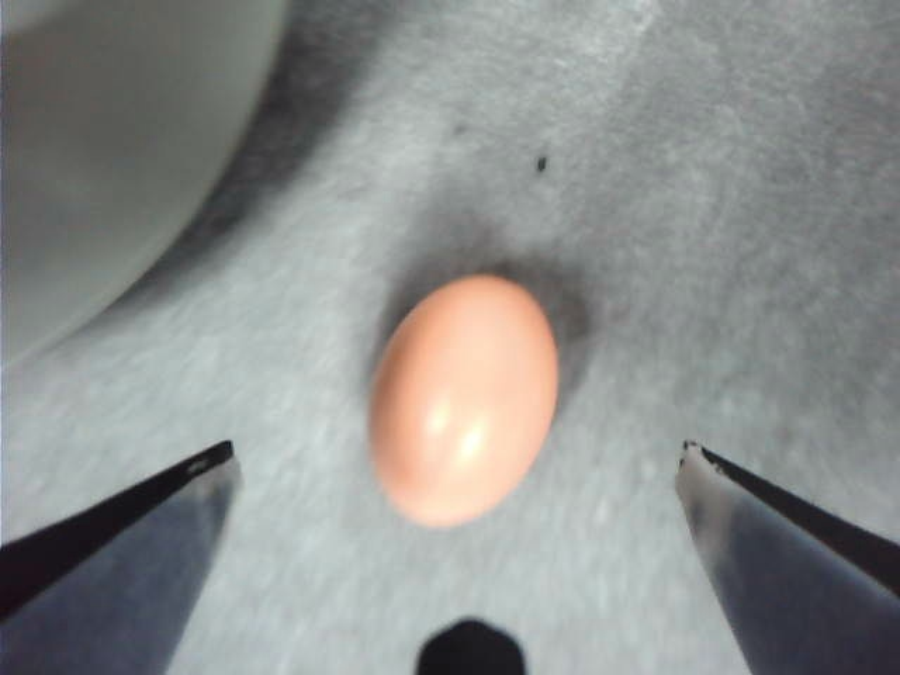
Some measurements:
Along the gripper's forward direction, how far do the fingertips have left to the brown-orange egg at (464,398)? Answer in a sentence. Counting only the direction the gripper points, the brown-orange egg at (464,398) is ahead of the jaw tips by 0.4 inches.
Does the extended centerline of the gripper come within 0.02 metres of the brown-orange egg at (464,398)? Yes
